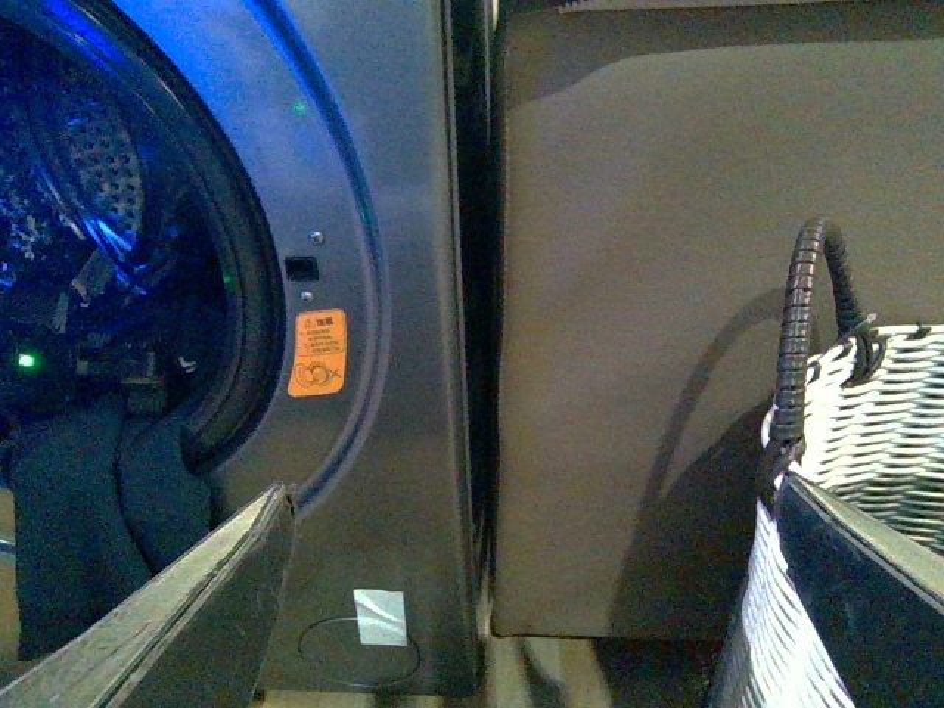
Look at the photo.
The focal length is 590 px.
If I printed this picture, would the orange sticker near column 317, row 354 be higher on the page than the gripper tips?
yes

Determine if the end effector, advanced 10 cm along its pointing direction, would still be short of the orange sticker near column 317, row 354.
yes

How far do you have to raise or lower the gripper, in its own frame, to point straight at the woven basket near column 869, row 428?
down: 12 cm

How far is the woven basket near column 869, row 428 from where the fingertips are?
31 cm

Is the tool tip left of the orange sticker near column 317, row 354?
no

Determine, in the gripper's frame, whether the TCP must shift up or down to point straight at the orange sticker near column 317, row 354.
down

